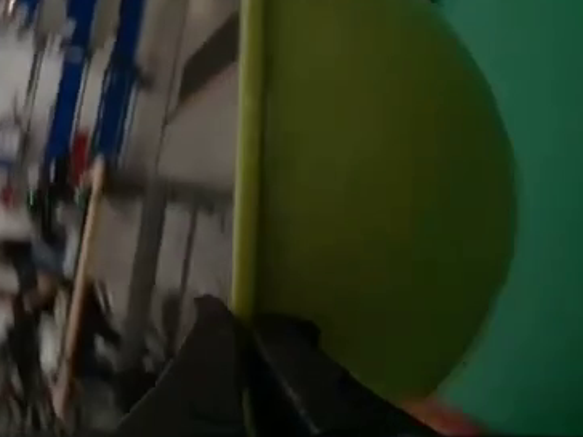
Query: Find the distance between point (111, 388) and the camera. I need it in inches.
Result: I'd say 98.7 in.
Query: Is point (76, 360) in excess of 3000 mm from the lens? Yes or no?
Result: no
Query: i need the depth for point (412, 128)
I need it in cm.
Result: Roughly 12.3 cm from the viewpoint.
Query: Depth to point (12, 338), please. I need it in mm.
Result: Depth: 2503 mm.
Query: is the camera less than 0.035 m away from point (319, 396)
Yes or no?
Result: no
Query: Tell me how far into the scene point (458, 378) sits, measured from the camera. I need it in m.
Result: Roughly 0.359 m from the viewpoint.
